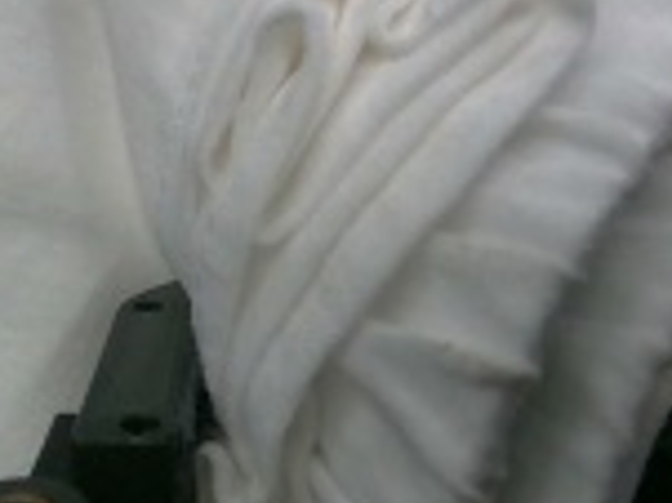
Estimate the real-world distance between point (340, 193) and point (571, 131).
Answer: ~16 mm
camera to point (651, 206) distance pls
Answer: ~69 mm
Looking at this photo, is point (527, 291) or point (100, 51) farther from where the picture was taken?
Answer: point (100, 51)
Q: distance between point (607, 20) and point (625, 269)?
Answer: ~17 mm
